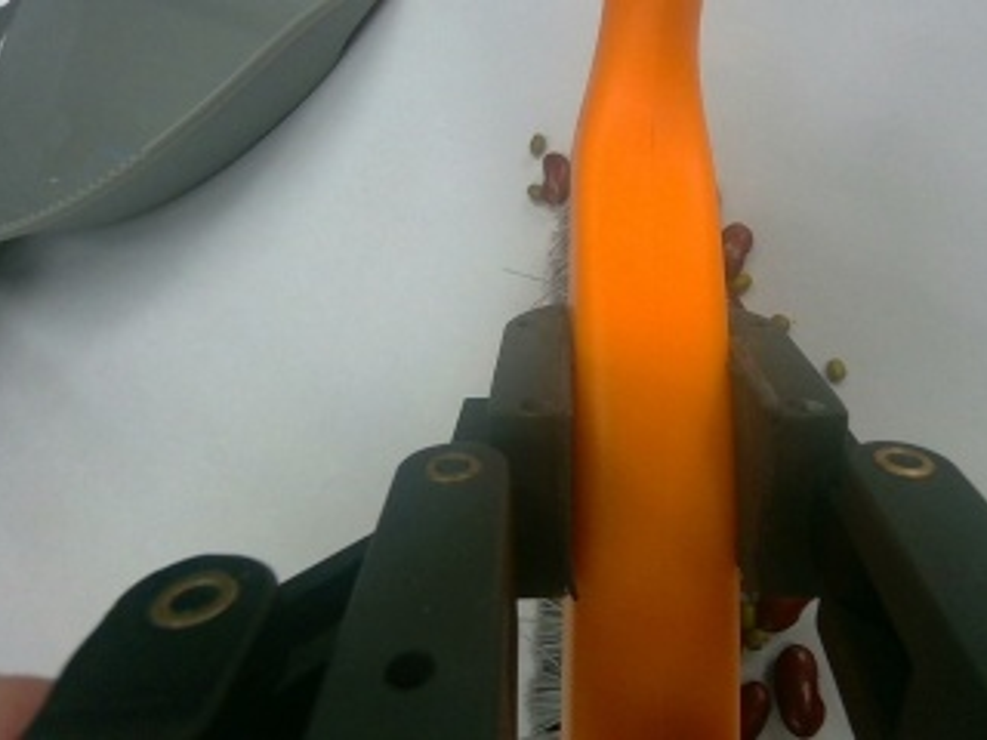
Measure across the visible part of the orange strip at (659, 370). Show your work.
Real span ≈ 1.9 cm
Edges: (578, 370), (726, 370)
Span in pixels = 726 − 578 = 148 px
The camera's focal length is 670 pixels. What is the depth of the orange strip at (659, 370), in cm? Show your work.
Distance from the camera = focal length × real span / span in pixels = 670 × 1.9 / 148 = 8.6 cm
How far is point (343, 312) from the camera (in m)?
0.183
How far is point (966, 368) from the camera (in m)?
0.138
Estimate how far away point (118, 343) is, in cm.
20.2
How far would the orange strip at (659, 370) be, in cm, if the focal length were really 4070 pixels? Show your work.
Distance from the camera = focal length × real span / span in pixels = 4070 × 1.9 / 148 = 52.2 cm
